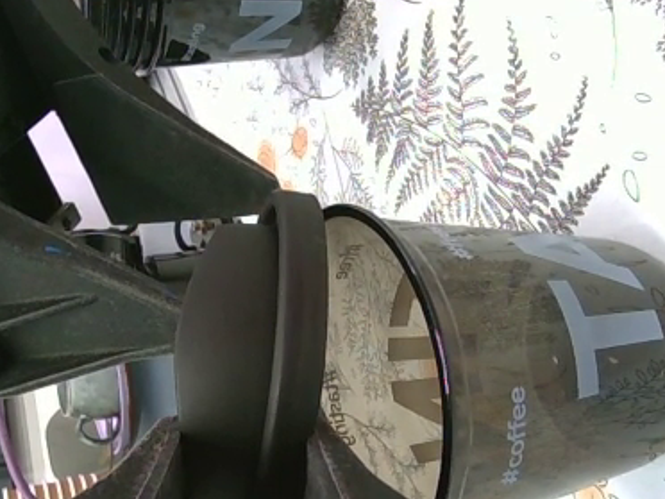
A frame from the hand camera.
Input: Could you estimate how far the lidless black cup located at (510, 371) is from the camera?
A: 28 cm
B: 52 cm
C: 15 cm
Output: C: 15 cm
Input: In which direction and by how much should the end effector translate sideways to align with the lidless black cup located at (510, 371)?
A: right by 6 cm
B: left by 6 cm
Output: A: right by 6 cm
